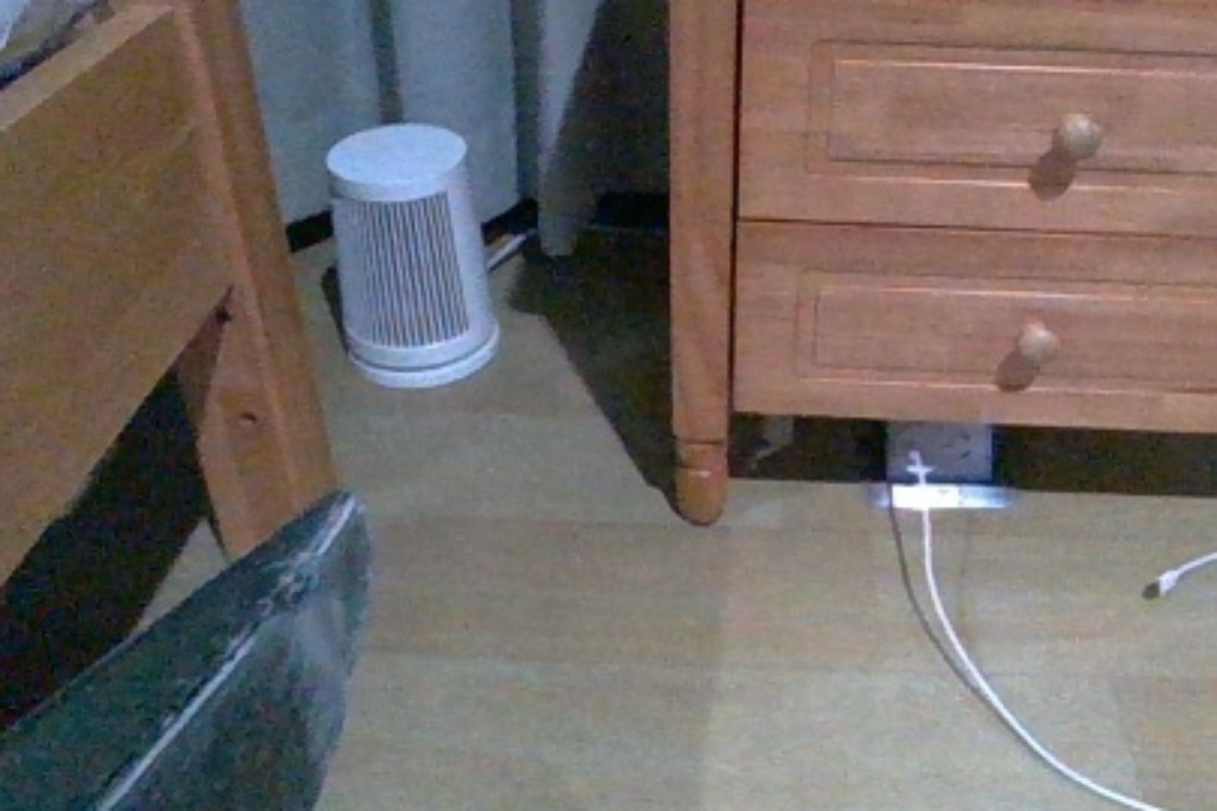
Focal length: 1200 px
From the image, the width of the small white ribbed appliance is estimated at 12 cm.
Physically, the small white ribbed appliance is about 22 cm in length.
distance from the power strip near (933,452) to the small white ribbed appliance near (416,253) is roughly 44 cm
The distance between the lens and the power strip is 90 cm.
